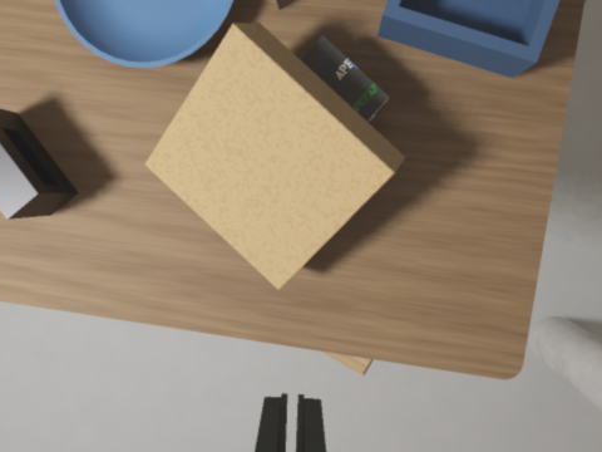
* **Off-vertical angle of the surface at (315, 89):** 24°
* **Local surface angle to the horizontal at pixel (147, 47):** 36°
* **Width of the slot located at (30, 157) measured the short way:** 15 millimeters
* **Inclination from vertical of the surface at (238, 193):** 67°
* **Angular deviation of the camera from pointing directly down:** 6°
